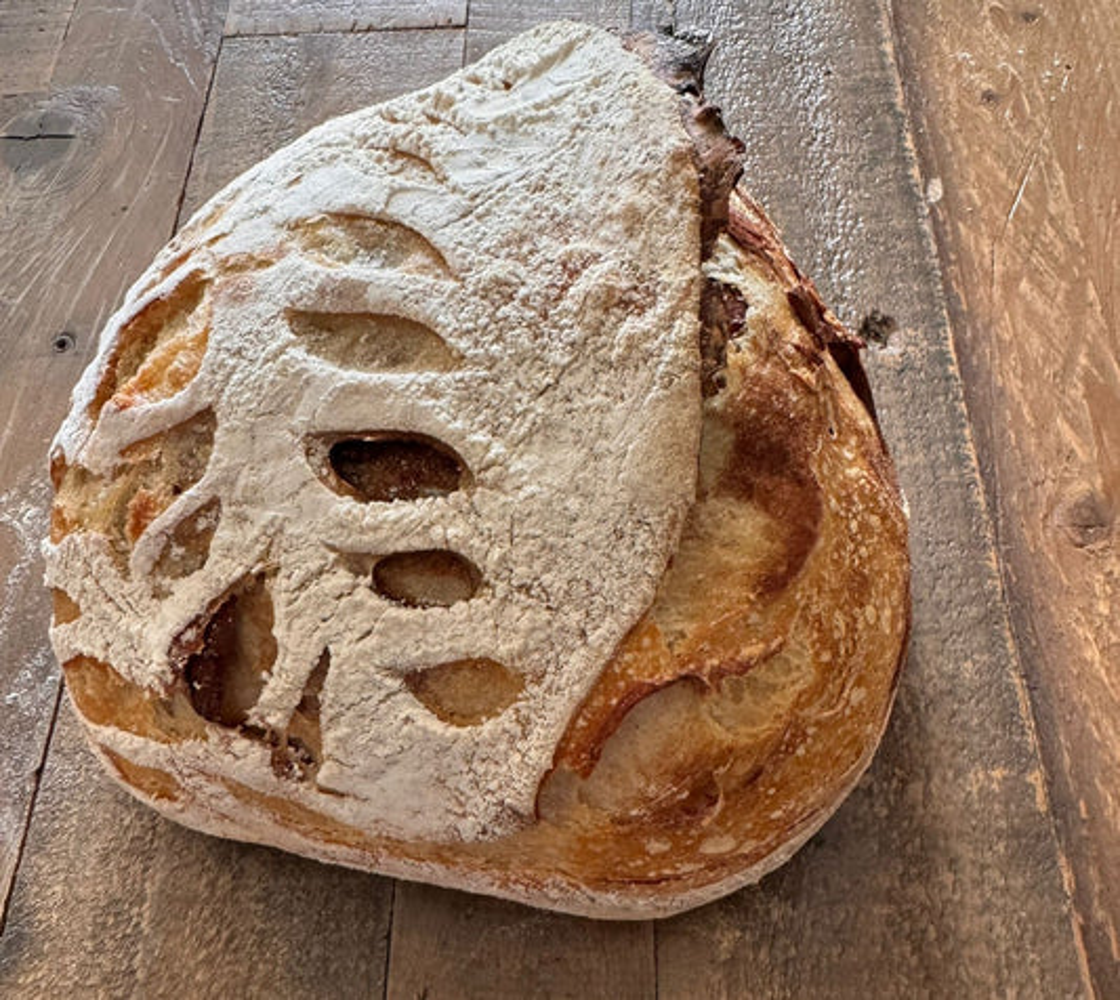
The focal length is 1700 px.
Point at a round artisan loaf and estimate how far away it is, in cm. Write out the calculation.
Pixel: (488, 503)
Endpoints: (274, 156), (728, 887)
Apparent span = √((728 − 274)² + (887 − 156)²) = 861 px
Physical span ≈ 23.0 cm
Depth = focal length × physical span / apparent span = 1700 × 23.0 / 861 = 45.4 cm
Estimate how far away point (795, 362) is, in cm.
46.4
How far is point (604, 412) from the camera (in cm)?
44.2
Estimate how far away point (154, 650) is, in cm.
46.0
